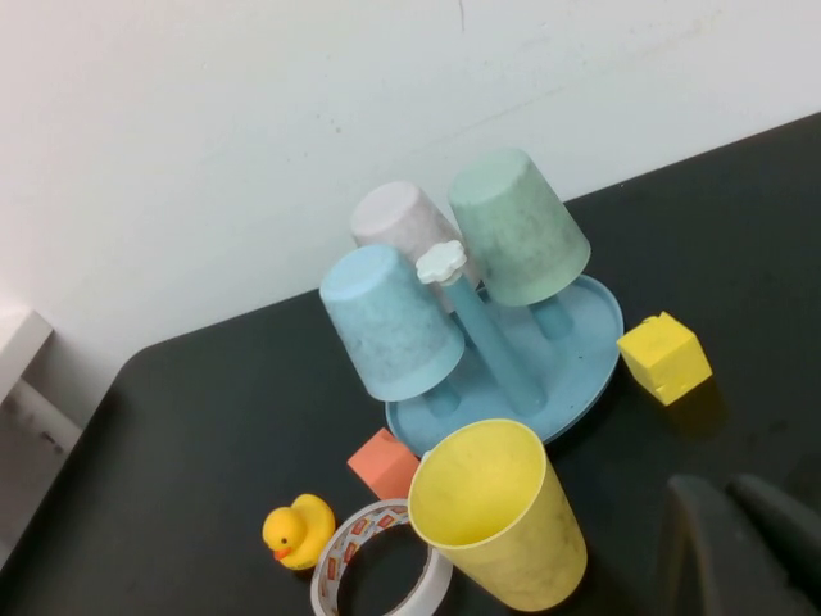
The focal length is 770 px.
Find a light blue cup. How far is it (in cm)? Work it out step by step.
Position in the image: (403, 343)
Edge pixels: (340, 261), (433, 387)
Span in pixels = √((433 − 340)² + (387 − 261)²) = 157 px
Actual span ≈ 9.9 cm
Distance = focal length × actual span ÷ span in pixels = 770 × 9.9 ÷ 157 = 48.6 cm
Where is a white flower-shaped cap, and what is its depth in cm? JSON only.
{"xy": [440, 266], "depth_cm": 43.5}
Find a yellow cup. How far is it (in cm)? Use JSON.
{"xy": [489, 503], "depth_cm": 41.5}
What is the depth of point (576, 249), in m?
0.493
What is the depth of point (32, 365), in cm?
98.7
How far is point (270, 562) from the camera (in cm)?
55.0
